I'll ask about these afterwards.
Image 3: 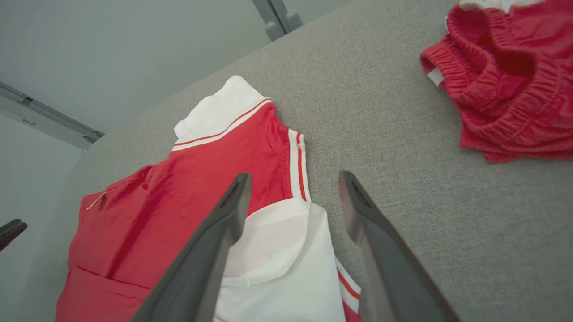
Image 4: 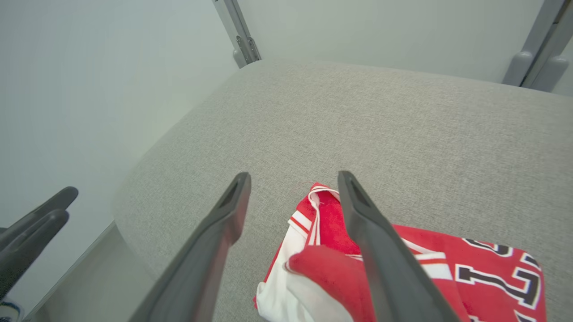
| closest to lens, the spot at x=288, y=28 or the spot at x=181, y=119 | The spot at x=181, y=119. |
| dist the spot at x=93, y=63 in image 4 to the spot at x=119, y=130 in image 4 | 201 mm. |
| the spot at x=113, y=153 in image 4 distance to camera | 694 mm. |
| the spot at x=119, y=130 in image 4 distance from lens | 688 mm. |
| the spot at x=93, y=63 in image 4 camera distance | 582 mm. |
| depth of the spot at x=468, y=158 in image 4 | 242 mm. |
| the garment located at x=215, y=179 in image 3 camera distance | 254 mm. |
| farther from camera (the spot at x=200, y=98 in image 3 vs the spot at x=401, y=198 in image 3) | The spot at x=200, y=98 in image 3. |
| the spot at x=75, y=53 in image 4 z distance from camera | 544 mm. |
